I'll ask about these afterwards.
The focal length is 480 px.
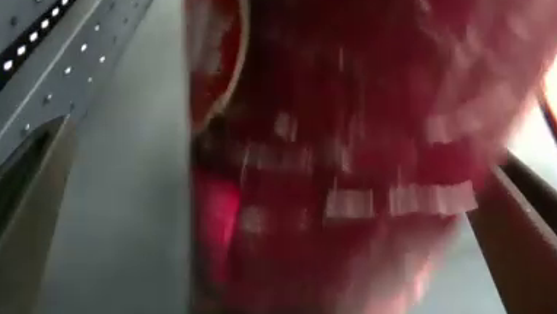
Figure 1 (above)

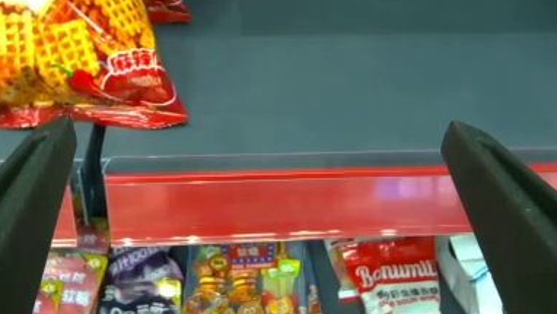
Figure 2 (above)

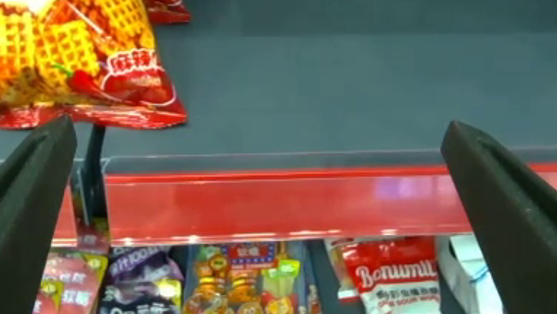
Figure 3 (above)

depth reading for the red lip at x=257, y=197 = 25.6 cm.
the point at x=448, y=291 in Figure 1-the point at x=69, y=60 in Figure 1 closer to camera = The point at x=448, y=291 in Figure 1.
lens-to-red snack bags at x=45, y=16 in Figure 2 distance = 22.6 cm.
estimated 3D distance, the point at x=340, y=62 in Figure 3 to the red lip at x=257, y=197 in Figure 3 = 12.6 cm.
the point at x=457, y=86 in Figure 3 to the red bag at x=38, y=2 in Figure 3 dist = 25.6 cm.
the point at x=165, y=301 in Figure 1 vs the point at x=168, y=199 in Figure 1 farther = The point at x=168, y=199 in Figure 1.
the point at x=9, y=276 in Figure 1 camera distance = 8.2 cm.
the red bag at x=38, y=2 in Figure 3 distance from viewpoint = 22.6 cm.
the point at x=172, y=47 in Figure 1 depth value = 36.4 cm.
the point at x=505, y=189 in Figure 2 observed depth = 10.3 cm.
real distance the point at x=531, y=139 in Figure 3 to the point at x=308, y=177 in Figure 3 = 13.8 cm.
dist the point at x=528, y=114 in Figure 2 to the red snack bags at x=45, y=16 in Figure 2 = 28.4 cm.
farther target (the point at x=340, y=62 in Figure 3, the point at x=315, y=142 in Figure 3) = The point at x=340, y=62 in Figure 3.
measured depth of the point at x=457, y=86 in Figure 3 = 32.3 cm.
